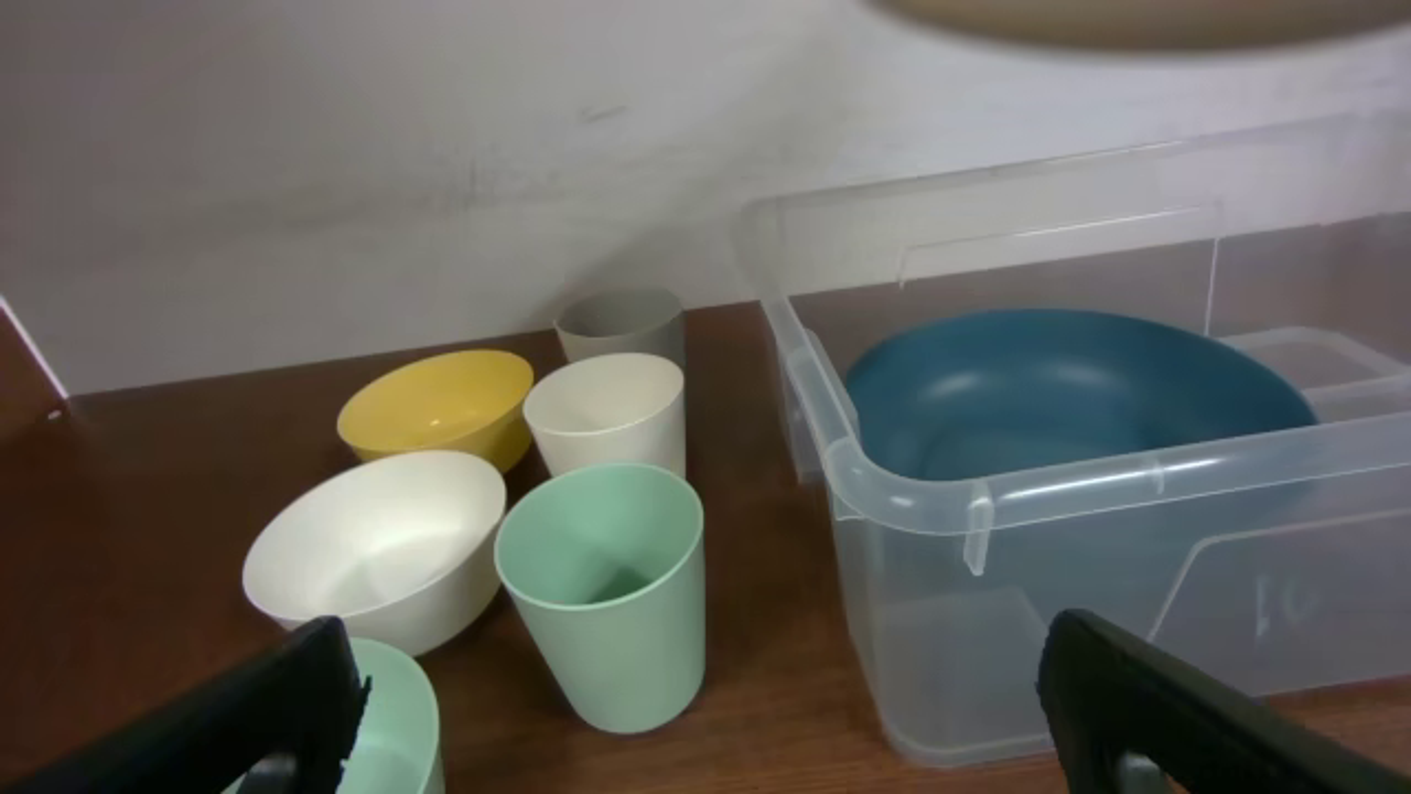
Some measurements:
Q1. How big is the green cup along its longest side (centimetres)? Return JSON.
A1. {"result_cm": 9.8}

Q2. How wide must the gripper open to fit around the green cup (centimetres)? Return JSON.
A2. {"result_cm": 6.3}

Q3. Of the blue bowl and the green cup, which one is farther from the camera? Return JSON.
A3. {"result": "blue bowl"}

